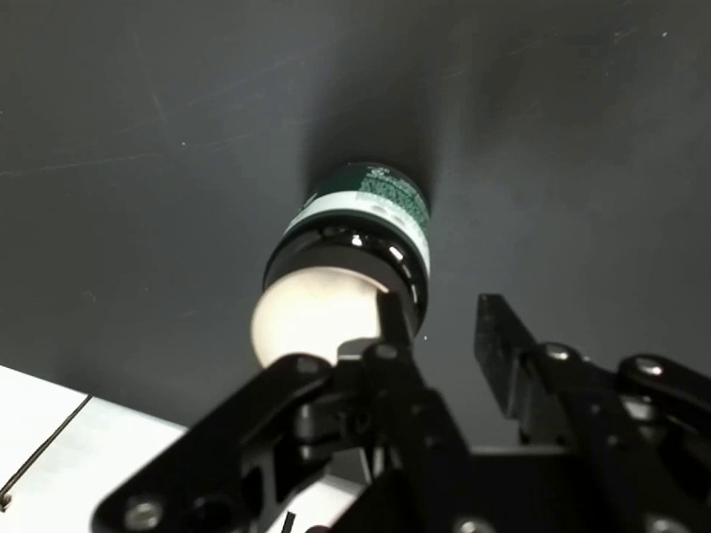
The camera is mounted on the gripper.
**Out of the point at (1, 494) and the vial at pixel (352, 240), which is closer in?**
The vial at pixel (352, 240), it seems.

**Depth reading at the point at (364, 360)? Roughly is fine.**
About 122 millimetres from the camera.

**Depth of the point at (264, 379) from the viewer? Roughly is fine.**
Estimated at 114 millimetres.

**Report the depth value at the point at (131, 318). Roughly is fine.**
Looks like 336 millimetres.

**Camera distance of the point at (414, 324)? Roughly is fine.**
Roughly 201 millimetres.

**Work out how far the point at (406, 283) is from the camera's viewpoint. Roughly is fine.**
Somewhere near 205 millimetres.

